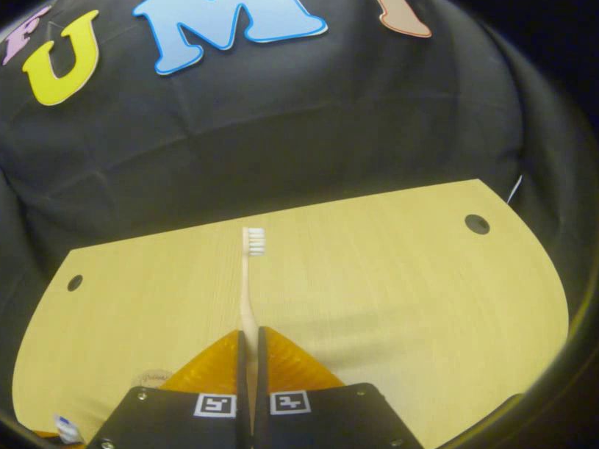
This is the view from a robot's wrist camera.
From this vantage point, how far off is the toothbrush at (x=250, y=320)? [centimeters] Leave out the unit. 15.1
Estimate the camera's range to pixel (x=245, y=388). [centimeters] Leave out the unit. 7.5
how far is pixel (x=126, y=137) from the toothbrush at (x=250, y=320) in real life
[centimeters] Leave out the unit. 54.5
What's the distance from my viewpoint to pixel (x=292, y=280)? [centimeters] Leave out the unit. 34.8
